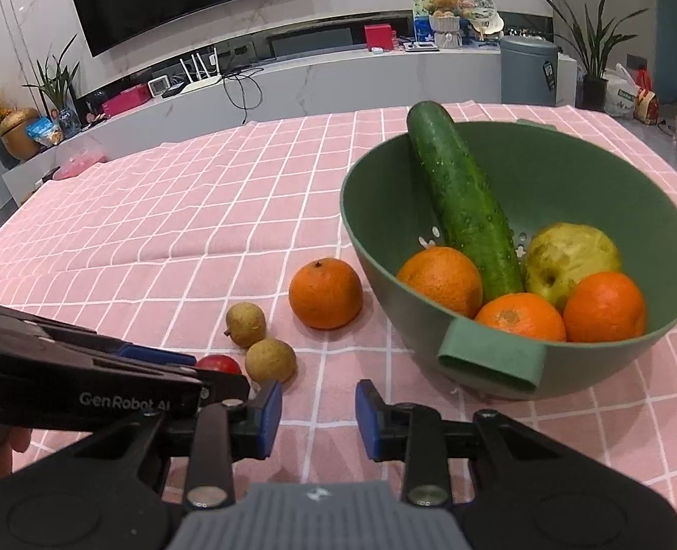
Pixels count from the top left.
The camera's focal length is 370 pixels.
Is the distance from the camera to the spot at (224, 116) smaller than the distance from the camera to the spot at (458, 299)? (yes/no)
no
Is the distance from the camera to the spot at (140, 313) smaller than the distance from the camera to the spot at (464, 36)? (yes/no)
yes
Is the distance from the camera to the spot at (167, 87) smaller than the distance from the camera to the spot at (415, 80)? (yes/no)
no
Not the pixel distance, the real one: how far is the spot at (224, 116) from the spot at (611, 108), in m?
1.98 m
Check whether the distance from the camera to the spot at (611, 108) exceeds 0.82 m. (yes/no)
yes
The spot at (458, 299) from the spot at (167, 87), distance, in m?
2.07 m
